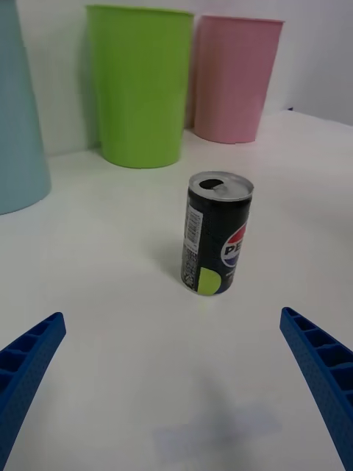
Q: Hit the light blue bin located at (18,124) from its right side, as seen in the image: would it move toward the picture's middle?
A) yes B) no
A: B
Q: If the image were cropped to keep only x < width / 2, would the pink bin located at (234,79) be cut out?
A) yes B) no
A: A
